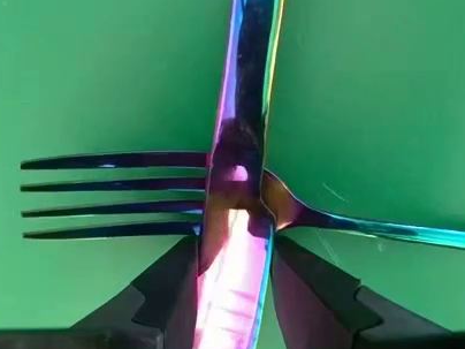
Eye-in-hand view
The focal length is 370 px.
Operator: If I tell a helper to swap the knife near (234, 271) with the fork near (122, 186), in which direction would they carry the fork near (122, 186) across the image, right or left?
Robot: right
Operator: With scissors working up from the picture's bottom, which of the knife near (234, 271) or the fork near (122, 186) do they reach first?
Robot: the knife
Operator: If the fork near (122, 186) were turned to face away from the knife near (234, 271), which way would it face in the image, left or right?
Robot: left
